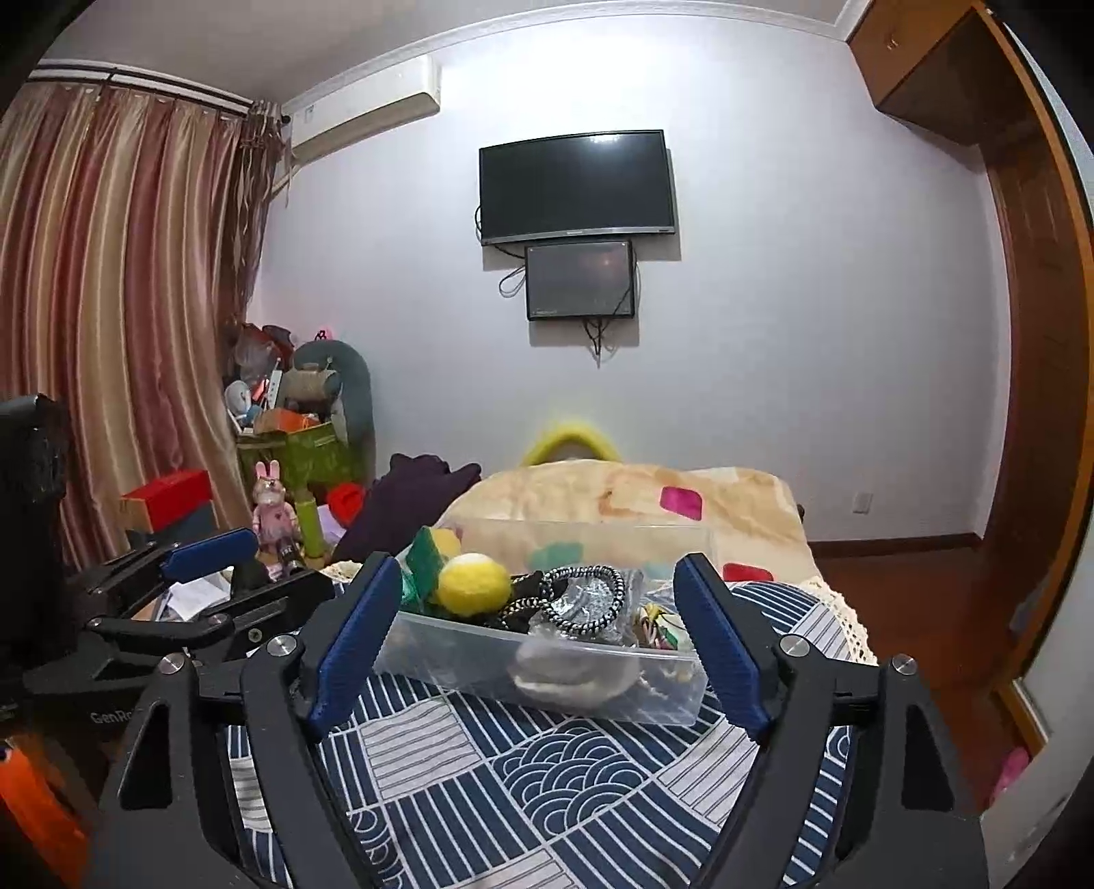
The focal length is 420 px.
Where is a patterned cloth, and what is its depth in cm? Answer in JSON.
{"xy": [457, 788], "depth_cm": 19.3}
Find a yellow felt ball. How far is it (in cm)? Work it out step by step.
Pixel: (472, 585)
Edges: (441, 570), (506, 603)
Size in pixels = √((506 - 441)² + (603 - 570)²) = 73 px
Actual size ≈ 4.8 cm
Depth = focal length × actual size / size in pixels = 420 × 4.8 / 73 = 27.6 cm
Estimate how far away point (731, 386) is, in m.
1.463
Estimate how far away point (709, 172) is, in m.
1.252
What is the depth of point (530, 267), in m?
1.458
